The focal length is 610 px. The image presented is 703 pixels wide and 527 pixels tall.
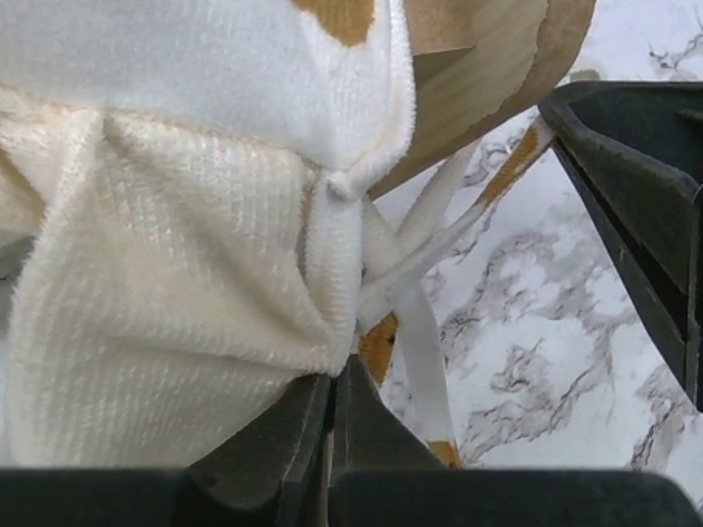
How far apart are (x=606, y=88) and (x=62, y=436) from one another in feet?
0.463

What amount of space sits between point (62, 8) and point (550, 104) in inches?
4.68

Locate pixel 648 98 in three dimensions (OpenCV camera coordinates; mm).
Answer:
(70, -39, 142)

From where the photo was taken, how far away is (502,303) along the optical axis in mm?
271

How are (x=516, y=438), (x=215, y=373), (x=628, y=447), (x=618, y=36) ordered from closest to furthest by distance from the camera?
(x=215, y=373)
(x=516, y=438)
(x=628, y=447)
(x=618, y=36)

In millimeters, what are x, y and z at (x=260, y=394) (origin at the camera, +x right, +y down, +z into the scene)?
(-17, 24, 111)

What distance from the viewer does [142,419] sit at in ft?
0.322

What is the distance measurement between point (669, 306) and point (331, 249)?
0.066 m

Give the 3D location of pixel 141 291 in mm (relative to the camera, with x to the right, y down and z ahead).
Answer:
(-30, 4, 88)

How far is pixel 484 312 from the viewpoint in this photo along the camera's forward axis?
266 millimetres

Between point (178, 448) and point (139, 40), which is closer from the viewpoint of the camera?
point (139, 40)

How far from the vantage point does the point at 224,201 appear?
3.47 inches

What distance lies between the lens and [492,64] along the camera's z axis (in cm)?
12.5

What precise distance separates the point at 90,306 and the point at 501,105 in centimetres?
8.8

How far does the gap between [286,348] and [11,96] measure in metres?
0.056

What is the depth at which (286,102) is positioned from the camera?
0.288 feet

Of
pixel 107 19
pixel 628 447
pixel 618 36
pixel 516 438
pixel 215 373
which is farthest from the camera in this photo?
pixel 618 36

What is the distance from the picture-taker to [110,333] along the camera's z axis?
0.284ft

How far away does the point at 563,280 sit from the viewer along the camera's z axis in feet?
0.942

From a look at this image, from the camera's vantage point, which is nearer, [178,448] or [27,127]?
[27,127]

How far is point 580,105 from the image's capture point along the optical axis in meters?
0.150

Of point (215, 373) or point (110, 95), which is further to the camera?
point (215, 373)

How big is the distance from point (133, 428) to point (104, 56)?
0.186 ft
